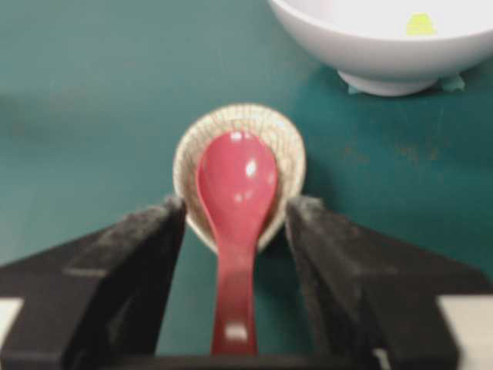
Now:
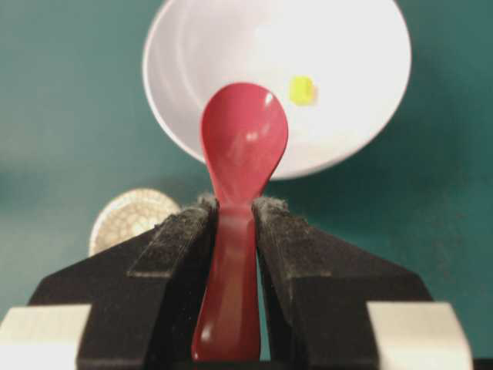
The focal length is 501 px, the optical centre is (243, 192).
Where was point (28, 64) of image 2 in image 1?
[112, 33]
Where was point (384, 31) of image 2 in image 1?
out of view
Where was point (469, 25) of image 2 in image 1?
out of view
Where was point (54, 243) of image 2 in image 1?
[121, 177]
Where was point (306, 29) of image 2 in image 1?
out of view
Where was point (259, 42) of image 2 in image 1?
out of view
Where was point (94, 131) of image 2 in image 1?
[177, 79]
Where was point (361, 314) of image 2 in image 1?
on the gripper
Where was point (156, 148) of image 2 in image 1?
[247, 90]
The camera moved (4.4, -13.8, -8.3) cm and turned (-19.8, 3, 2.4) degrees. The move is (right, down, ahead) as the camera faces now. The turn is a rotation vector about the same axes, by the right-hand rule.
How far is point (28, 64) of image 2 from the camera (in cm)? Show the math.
Match in image 1: (112, 33)
Lens distortion: small
With the camera's turn undone = (112, 33) rotated by (19.8, -3, -2.4) degrees = (42, -188)
Disparity in y = -188 - 64 = -252 px
Pixels from centre = -188 - 192 = -380 px
Depth = (focal length × move down - pixels from centre × move ahead) / disparity = (501 × (-13.8) - (-380) × (-8.3)) / (-252) = (-6913.8 - 3154) / (-252) = -10067.8 / (-252) = 40.0 cm
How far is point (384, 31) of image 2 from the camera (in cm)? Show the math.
Match in image 1: out of view, so can't triangulate
Estimated depth ≈ 30.5 cm
